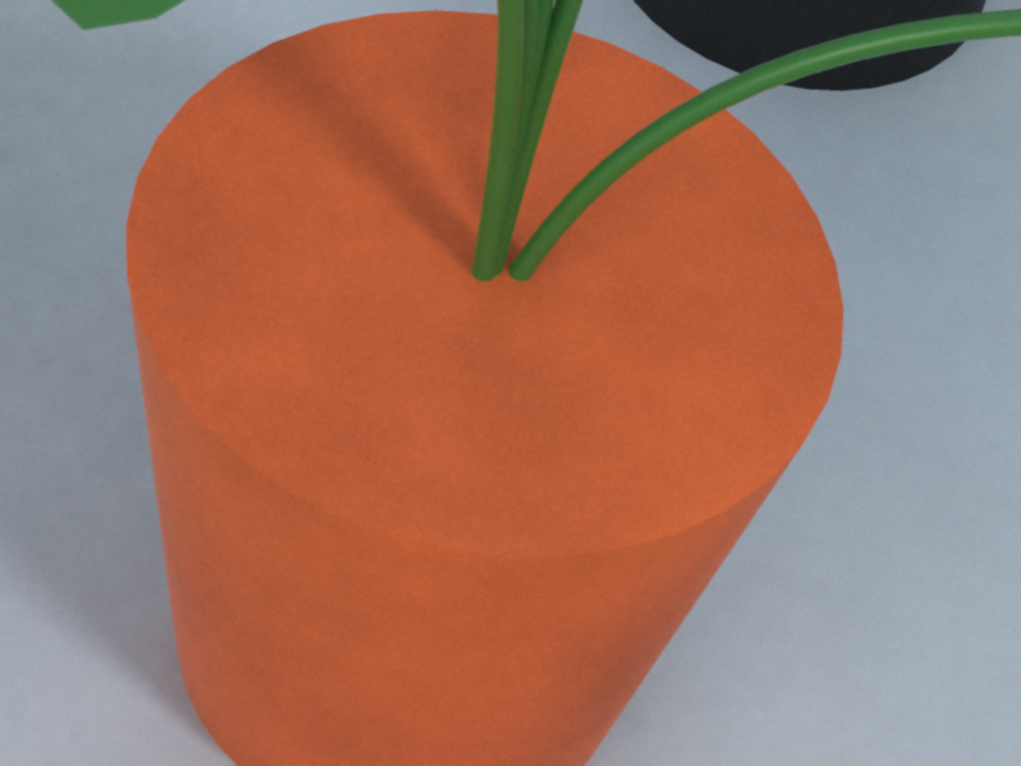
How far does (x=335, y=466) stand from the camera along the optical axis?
54.3cm

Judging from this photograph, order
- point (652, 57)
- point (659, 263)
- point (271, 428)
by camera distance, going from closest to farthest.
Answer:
point (271, 428), point (659, 263), point (652, 57)

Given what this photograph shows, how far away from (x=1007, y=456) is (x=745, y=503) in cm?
16.5

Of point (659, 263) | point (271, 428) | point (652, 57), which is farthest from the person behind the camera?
point (652, 57)

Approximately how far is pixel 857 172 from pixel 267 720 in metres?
0.213

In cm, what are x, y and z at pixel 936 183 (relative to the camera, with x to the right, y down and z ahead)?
(9.1, -4.3, 75.6)

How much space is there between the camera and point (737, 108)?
2.496 feet

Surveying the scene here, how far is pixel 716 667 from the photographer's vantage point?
664 millimetres

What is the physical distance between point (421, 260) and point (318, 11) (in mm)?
197

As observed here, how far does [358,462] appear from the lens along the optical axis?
0.545m

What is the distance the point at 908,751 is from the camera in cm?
65.9

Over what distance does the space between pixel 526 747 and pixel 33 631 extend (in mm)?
99

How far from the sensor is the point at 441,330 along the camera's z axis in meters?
0.565

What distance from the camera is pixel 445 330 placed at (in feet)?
1.853

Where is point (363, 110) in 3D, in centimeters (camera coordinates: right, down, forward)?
(-2.5, -4.6, 59.3)

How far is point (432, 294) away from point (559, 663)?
6.3 centimetres

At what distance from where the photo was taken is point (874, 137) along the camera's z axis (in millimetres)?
762

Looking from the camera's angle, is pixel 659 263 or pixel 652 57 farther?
pixel 652 57

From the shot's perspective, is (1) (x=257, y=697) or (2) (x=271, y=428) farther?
(1) (x=257, y=697)

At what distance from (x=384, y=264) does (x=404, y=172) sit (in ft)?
0.070

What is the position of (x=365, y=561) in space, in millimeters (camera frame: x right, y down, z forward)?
(-22, 27, 546)

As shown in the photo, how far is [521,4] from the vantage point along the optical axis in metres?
0.512
